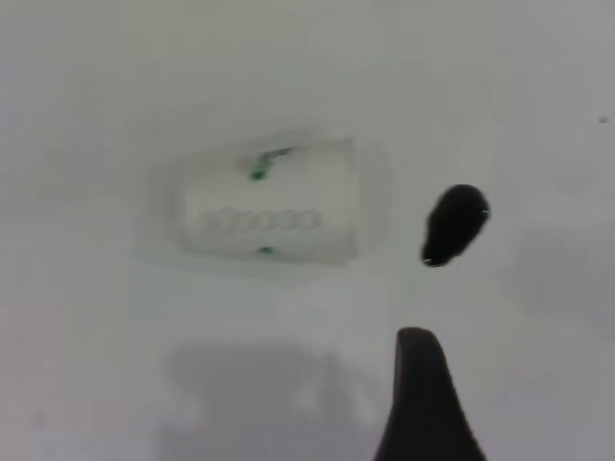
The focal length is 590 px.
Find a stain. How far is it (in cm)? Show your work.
Position in the image: (454, 226)
Edge pixels: (429, 266), (476, 188)
Apparent size = √((476 − 429)² + (266 − 188)²) = 91 px
Actual size ≈ 7.5 cm
Distance = focal length × actual size / apparent size = 590 × 7.5 / 91 = 48.6 cm
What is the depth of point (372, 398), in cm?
42.6
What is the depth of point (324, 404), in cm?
42.3
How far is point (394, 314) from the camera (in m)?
0.44
